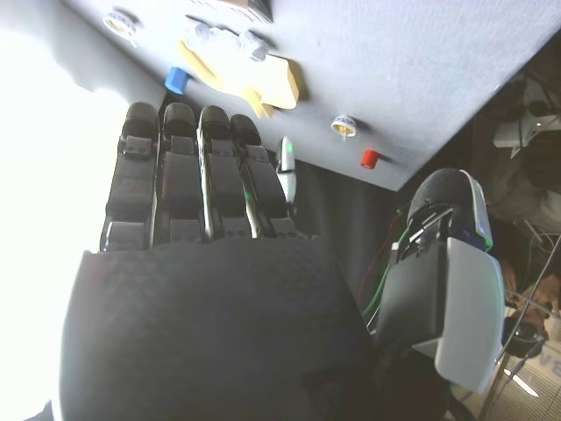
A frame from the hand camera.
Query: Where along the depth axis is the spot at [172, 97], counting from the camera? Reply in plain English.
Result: 0.711 m from the camera.
